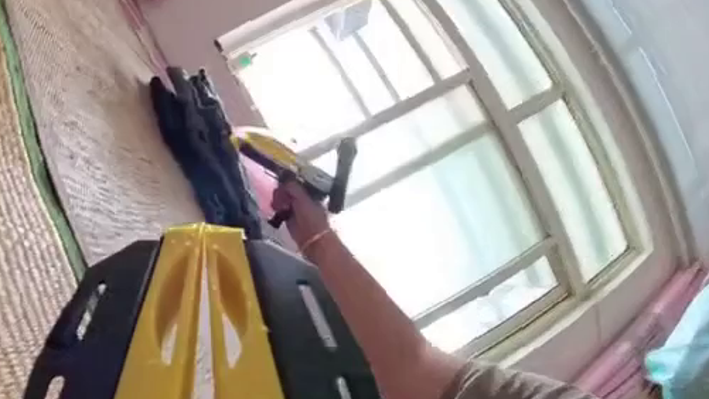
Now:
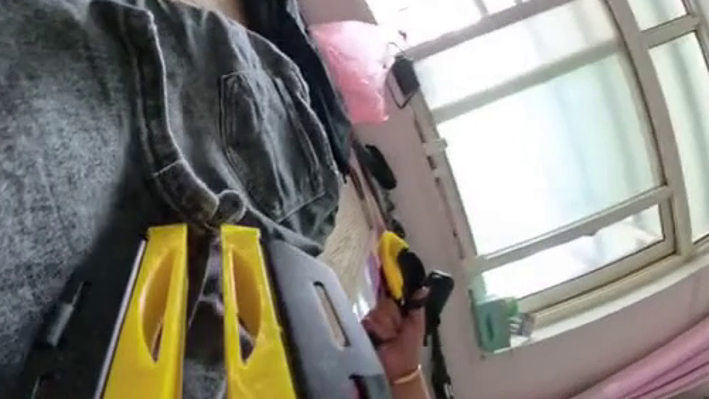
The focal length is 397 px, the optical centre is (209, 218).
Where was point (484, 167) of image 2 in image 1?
[378, 249]
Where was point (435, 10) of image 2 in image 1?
[322, 116]
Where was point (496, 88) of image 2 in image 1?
[382, 178]
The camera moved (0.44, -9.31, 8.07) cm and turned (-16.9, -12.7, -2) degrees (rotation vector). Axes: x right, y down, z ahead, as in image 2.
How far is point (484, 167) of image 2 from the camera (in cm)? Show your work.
In image 1: (378, 249)
Lens distortion: too large to triangulate
Estimated depth ≈ 138.5 cm
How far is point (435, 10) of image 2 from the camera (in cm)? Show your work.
In image 1: (322, 116)
Lens distortion: too large to triangulate
Estimated depth ≈ 133.5 cm
